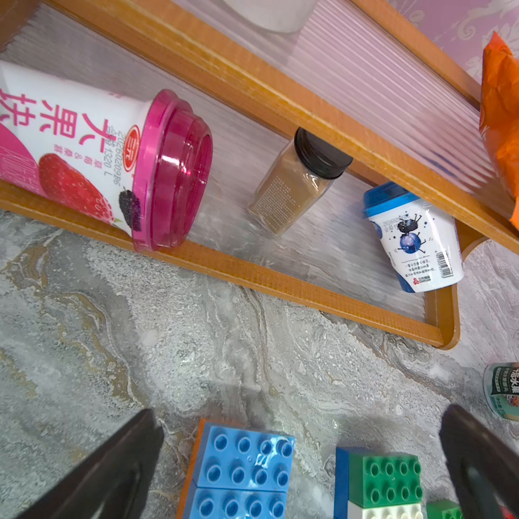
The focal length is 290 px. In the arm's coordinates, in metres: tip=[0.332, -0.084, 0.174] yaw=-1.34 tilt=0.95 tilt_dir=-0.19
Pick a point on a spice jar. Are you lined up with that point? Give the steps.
Spice jar: at (294, 189)
Where the gripper would land if it went straight down: (198, 394)
Offset right in the image ≈ 0.036 m
Offset up in the image ≈ 0.134 m
Image right, in the arm's axes = (cos(yaw), sin(yaw)) = (cos(-1.34), sin(-1.34)) = (0.229, -0.973)
Image up, in the arm's axes = (-sin(yaw), cos(yaw)) = (0.973, 0.229)
Move = offset right · image right + offset up · image up = 0.036 · (0.229, -0.973) + 0.134 · (0.973, 0.229) = (0.139, -0.004) m
Target = tip + move = (0.332, -0.084) + (0.139, -0.004) = (0.471, -0.088) m
Distance to move = √(0.139² + (-0.004)²) = 0.139 m
Lined up (within 0.02 m)? 0.139 ≥ 0.02, so no
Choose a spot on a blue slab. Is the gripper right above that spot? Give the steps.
Blue slab: at (239, 468)
Where the gripper would land if it went straight down: (198, 394)
Offset right in the image ≈ 0.022 m
Offset up in the image ≈ -0.040 m
Image right, in the arm's axes = (cos(yaw), sin(yaw)) = (cos(-1.34), sin(-1.34)) = (0.229, -0.973)
Image up, in the arm's axes = (-sin(yaw), cos(yaw)) = (0.973, 0.229)
Move = offset right · image right + offset up · image up = 0.022 · (0.229, -0.973) + (-0.040) · (0.973, 0.229) = (-0.034, -0.031) m
Target = tip + move = (0.332, -0.084) + (-0.034, -0.031) = (0.298, -0.115) m
Distance to move = √((-0.034)² + (-0.031)²) = 0.046 m
Lined up (within 0.02 m)? 0.046 ≥ 0.02, so no
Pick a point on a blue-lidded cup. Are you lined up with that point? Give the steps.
Blue-lidded cup: at (415, 242)
Where the gripper would land if it went straight down: (198, 394)
Offset right in the image ≈ 0.183 m
Offset up in the image ≈ 0.132 m
Image right, in the arm's axes = (cos(yaw), sin(yaw)) = (cos(-1.34), sin(-1.34)) = (0.229, -0.973)
Image up, in the arm's axes = (-sin(yaw), cos(yaw)) = (0.973, 0.229)
Move = offset right · image right + offset up · image up = 0.183 · (0.229, -0.973) + 0.132 · (0.973, 0.229) = (0.170, -0.148) m
Target = tip + move = (0.332, -0.084) + (0.170, -0.148) = (0.502, -0.232) m
Distance to move = √(0.170² + (-0.148)²) = 0.225 m
Lined up (within 0.02 m)? 0.225 ≥ 0.02, so no
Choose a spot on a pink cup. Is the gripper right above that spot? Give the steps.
Pink cup: at (70, 148)
Where the gripper would land if it went straight down: (198, 394)
Offset right in the image ≈ -0.099 m
Offset up in the image ≈ 0.121 m
Image right, in the arm's axes = (cos(yaw), sin(yaw)) = (cos(-1.34), sin(-1.34)) = (0.229, -0.973)
Image up, in the arm's axes = (-sin(yaw), cos(yaw)) = (0.973, 0.229)
Move = offset right · image right + offset up · image up = -0.099 · (0.229, -0.973) + 0.121 · (0.973, 0.229) = (0.095, 0.124) m
Target = tip + move = (0.332, -0.084) + (0.095, 0.124) = (0.427, 0.040) m
Distance to move = √(0.095² + 0.124²) = 0.156 m
Lined up (within 0.02 m)? 0.156 ≥ 0.02, so no
